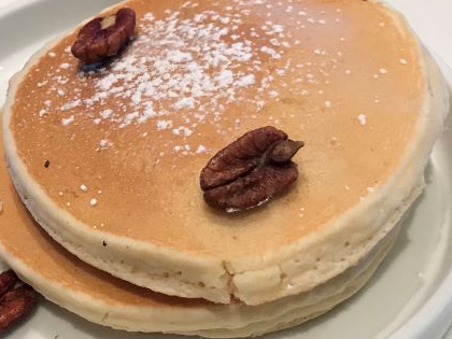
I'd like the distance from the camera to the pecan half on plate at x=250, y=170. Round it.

11 inches

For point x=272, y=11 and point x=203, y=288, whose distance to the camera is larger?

point x=272, y=11

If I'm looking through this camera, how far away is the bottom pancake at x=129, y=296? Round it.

11 inches

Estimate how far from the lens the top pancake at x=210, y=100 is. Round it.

12 inches

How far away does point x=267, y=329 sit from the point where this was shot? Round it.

11 inches

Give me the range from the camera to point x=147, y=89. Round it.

12 inches

